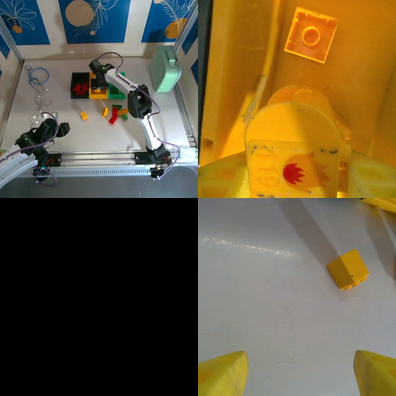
offset from gripper axis to the loose yellow brick seen at (348, 269) - right: 5.9 cm; up: 1.7 cm
remaining TCP advance to the loose yellow brick seen at (348, 269) - 12.8 cm
